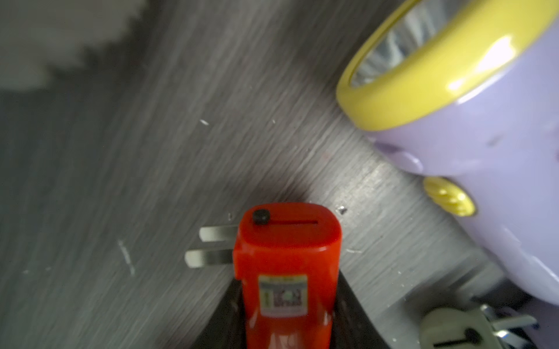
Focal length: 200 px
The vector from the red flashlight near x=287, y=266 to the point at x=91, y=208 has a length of 4 inches.
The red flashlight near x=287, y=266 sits 2 inches from the camera.
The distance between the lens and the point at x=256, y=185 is 3 inches.
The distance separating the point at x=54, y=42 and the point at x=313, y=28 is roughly 4 inches.
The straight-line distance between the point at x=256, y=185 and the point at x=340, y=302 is 2 inches.
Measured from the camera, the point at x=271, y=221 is 3 inches away.
